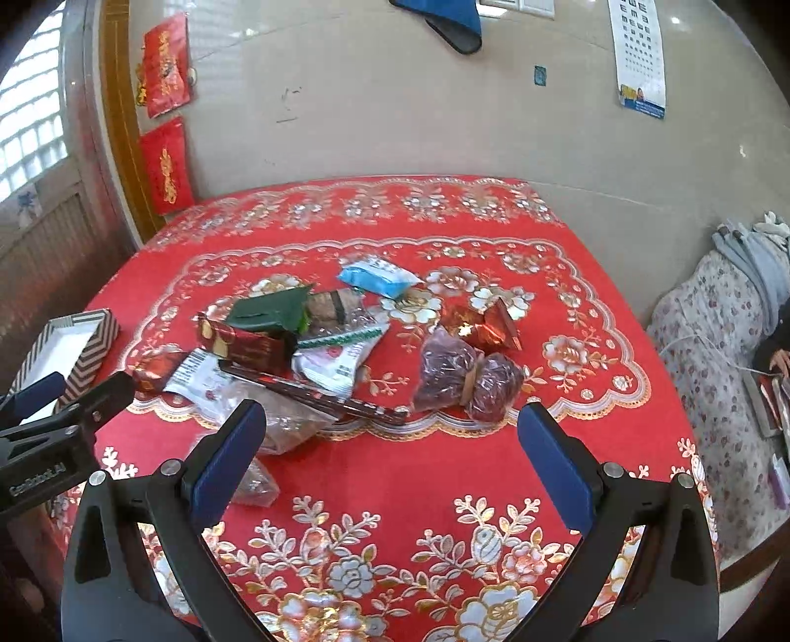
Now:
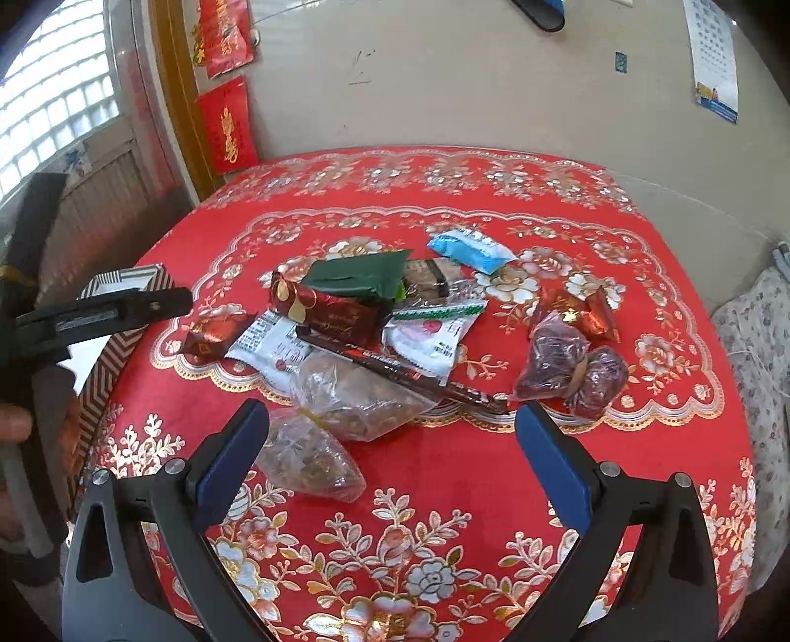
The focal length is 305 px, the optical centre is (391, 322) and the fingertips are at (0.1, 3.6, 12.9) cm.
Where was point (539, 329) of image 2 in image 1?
[426, 345]
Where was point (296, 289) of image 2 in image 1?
[217, 327]
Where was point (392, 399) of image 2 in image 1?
[296, 417]
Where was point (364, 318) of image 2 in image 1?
[275, 349]
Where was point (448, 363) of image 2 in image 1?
[349, 383]
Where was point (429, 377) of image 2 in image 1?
[330, 396]
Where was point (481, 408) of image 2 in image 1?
[381, 420]
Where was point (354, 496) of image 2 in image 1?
[269, 503]
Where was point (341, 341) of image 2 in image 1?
[256, 371]
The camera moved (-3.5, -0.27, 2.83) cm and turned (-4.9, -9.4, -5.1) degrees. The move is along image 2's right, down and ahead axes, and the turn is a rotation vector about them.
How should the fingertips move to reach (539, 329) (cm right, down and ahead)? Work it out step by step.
In image 1: (426, 345)
Lens distortion: too large to triangulate
Estimated depth ≈ 17.4 cm
Right of the camera ≈ 9.3 cm
Down from the camera ≈ 0.4 cm
Offset = (right, down, depth) − fingertips = (9.3, 0.4, 17.4) − (0.1, 3.6, 12.9) = (9.2, -3.2, 4.5) cm
Between the fingers? no
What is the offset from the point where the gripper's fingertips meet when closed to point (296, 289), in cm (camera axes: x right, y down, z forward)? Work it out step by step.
In image 1: (217, 327)
Lens distortion: too large to triangulate
Estimated depth ≈ 21.1 cm
Right of the camera ≈ -6.8 cm
Down from the camera ≈ -2.4 cm
Offset = (right, down, depth) − fingertips = (-6.8, -2.4, 21.1) − (0.1, 3.6, 12.9) = (-6.9, -6.0, 8.2) cm
Between the fingers? no
